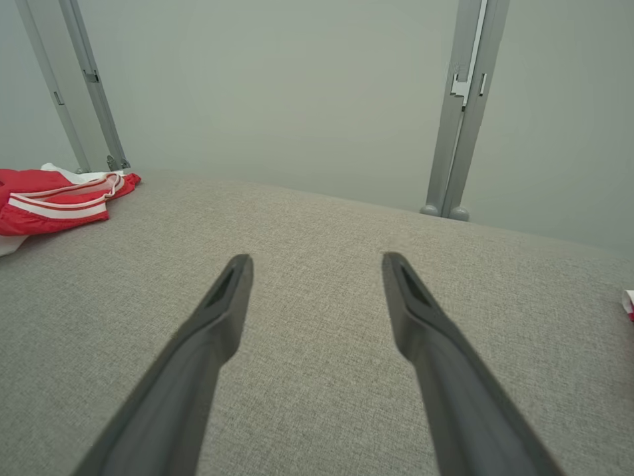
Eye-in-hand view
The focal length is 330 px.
Question: Please compute the straight-line distance between pixel (561, 39) and pixel (119, 71). Give it in cm.
Answer: around 93.7 cm

Question: Please compute the straight-line distance between pixel (54, 199) and pixel (137, 133). Give it in cm.
Answer: around 60.7 cm

Question: Please compute the straight-line distance between pixel (359, 419) and pixel (154, 155). Give it in cm.
Answer: around 93.6 cm

